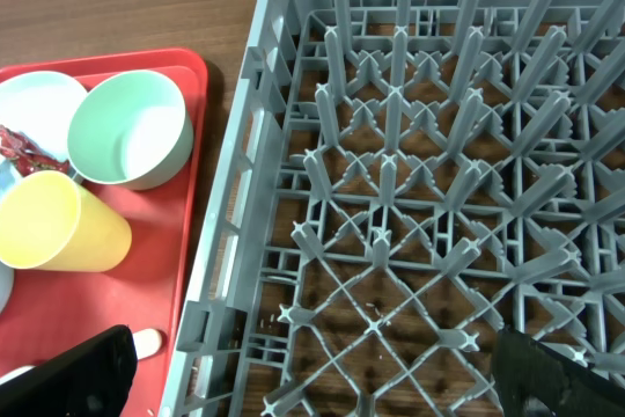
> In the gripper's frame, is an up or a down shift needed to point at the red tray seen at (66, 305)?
down
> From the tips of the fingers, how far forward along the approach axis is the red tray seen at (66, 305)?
8.0 in
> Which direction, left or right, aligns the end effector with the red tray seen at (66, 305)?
left
